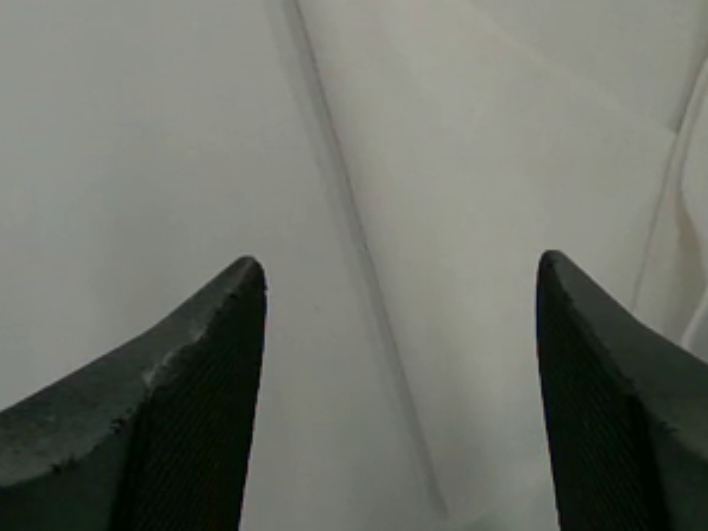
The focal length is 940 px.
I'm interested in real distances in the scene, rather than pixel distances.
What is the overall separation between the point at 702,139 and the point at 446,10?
10.7 cm

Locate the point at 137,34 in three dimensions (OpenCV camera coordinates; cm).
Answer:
(-7.1, -7.5, 30.2)

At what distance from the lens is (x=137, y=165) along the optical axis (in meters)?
0.285

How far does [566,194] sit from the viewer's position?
0.318 meters

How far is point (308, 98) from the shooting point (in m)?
0.308

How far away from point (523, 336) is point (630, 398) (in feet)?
0.669

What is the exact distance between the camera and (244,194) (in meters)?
0.290

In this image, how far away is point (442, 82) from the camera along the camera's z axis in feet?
1.058

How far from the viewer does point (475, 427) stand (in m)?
0.281

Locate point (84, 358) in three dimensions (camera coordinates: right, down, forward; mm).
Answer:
(-73, 25, 262)

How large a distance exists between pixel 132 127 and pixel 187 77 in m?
0.026

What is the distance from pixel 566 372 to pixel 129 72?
0.214 m

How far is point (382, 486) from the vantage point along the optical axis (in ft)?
0.881

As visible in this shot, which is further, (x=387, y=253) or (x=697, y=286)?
(x=697, y=286)

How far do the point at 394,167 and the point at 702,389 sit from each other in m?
0.216

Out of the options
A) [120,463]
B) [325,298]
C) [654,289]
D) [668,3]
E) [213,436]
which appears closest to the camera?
[120,463]

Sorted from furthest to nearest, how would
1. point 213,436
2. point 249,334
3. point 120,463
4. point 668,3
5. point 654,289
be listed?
1. point 668,3
2. point 654,289
3. point 249,334
4. point 213,436
5. point 120,463

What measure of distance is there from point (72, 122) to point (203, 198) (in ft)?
0.152

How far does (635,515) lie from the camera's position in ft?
0.285

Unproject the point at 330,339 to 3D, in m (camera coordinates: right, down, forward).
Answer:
(-0.007, 0.021, 0.280)

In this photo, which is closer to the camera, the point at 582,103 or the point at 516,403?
the point at 516,403

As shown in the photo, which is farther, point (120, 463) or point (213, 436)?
point (213, 436)

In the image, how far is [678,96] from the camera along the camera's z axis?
34.7 cm
